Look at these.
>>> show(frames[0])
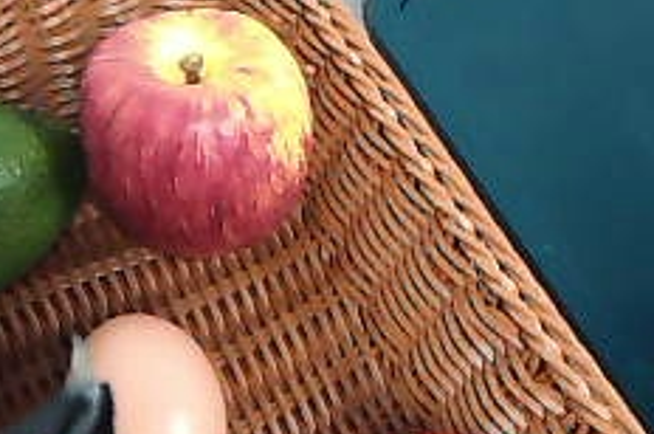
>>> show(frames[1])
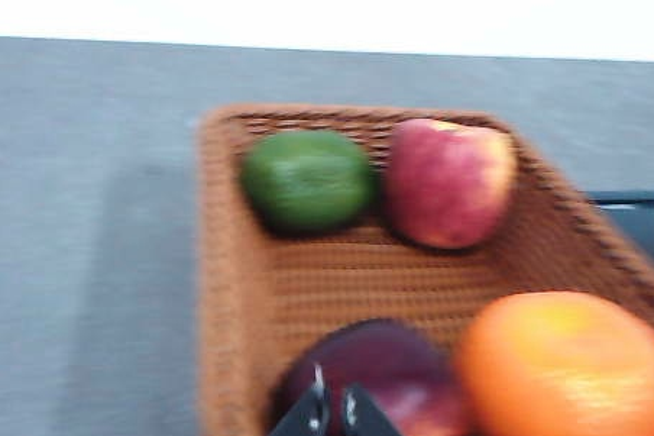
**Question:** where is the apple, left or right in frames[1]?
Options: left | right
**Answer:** right

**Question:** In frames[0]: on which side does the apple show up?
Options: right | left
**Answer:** left

